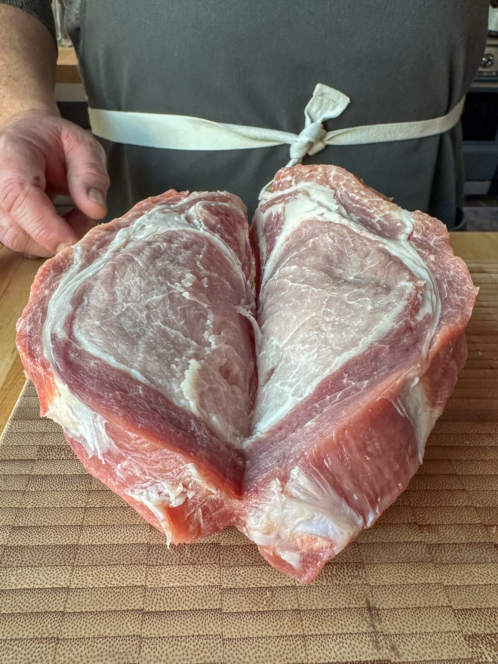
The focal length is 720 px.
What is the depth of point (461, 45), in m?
0.546
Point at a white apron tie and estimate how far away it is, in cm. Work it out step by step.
Location: (261, 136)
Endpoints: (93, 131), (457, 120)
Size in pixels = √((457 - 93)² + (131 - 120)²) = 364 px
Actual size ≈ 29.2 cm
Distance from the camera = focal length × actual size / size in pixels = 720 × 29.2 / 364 = 57.8 cm
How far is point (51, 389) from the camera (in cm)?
35.0
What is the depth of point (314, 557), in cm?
32.9
